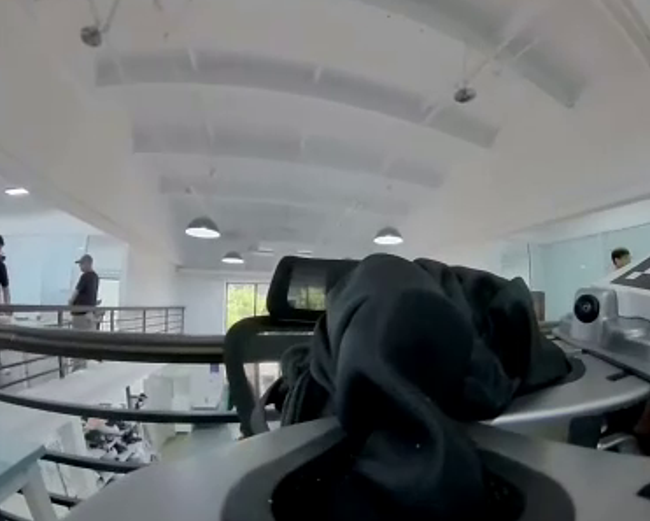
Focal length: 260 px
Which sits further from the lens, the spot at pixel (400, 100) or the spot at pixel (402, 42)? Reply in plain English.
Of the spot at pixel (402, 42) and the spot at pixel (400, 100), the more distant from the viewpoint is the spot at pixel (400, 100).

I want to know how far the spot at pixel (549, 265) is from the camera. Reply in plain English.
The spot at pixel (549, 265) sits 3.73 m from the camera.

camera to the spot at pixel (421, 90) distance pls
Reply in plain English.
Seen from the camera, the spot at pixel (421, 90) lies at a depth of 2.78 m.

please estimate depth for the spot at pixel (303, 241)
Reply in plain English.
Judging by eye, the spot at pixel (303, 241) is 5.95 m from the camera.

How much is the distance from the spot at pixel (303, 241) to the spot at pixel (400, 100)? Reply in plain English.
A straight line from the spot at pixel (303, 241) to the spot at pixel (400, 100) would be 3.61 m long.

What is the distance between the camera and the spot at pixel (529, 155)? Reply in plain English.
The camera sees the spot at pixel (529, 155) at a depth of 2.80 m.

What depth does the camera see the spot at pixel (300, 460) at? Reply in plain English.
In this image, the depth of the spot at pixel (300, 460) is roughly 0.07 m.

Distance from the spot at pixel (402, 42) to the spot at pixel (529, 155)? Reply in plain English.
In the real scene, the spot at pixel (529, 155) and the spot at pixel (402, 42) are separated by 2.23 m, point to point.

